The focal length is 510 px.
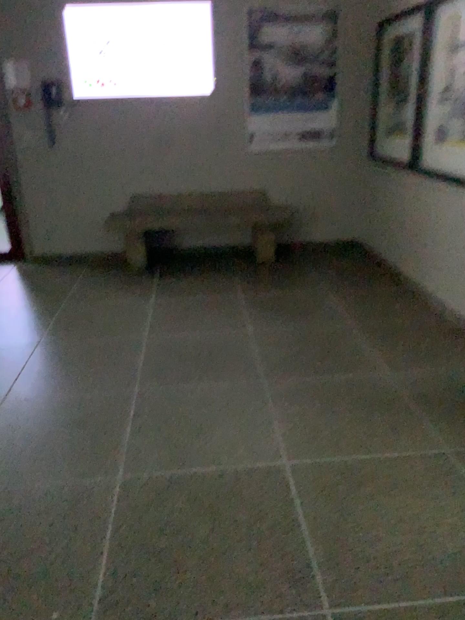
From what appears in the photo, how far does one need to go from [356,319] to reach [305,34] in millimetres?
2768

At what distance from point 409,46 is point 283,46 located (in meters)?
1.15

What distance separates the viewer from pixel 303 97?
15.6 ft

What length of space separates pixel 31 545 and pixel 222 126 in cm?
396

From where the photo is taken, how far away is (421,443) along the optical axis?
7.11 feet

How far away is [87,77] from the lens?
4.52 meters

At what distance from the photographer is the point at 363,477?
6.52 feet

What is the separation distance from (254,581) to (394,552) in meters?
0.47

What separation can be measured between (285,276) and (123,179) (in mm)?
1875

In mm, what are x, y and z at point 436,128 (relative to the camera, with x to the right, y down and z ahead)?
(1422, -1216, 3572)

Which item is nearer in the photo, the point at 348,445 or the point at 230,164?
the point at 348,445

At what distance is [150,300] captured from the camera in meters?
3.81

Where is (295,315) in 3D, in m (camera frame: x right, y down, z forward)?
(0.43, 0.08, 3.49)

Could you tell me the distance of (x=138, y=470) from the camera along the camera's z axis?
6.82 feet

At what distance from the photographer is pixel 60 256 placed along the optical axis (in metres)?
4.93

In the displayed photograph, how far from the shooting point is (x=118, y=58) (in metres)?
4.46

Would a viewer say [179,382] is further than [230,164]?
No

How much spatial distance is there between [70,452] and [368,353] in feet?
5.51

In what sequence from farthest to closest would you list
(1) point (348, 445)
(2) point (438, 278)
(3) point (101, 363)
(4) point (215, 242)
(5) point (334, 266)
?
(4) point (215, 242) → (5) point (334, 266) → (2) point (438, 278) → (3) point (101, 363) → (1) point (348, 445)

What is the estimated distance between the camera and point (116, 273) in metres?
4.41

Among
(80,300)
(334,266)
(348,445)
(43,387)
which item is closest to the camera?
(348,445)

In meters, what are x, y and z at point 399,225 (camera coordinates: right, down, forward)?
(1.41, -0.66, 4.32)

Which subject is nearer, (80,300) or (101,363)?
(101,363)
